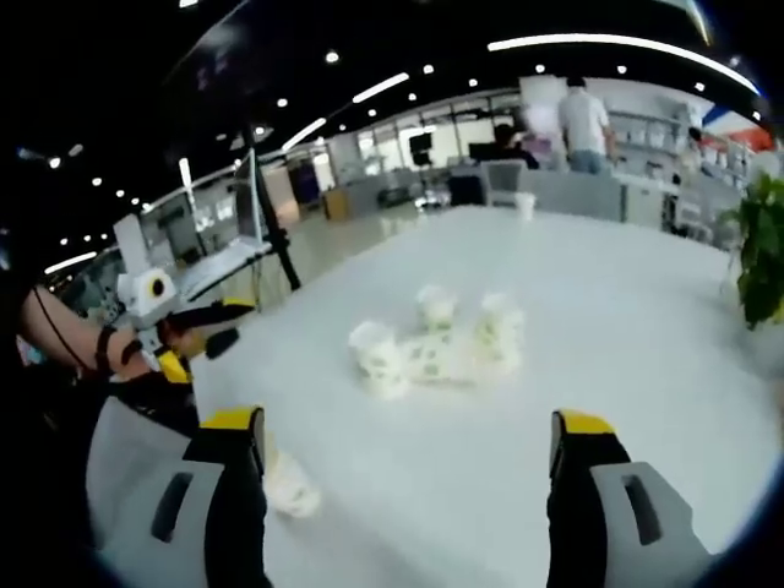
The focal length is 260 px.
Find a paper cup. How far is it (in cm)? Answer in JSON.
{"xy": [374, 346], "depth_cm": 28.2}
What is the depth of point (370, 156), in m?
5.126
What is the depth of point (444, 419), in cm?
26.5
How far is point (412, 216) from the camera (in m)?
4.622
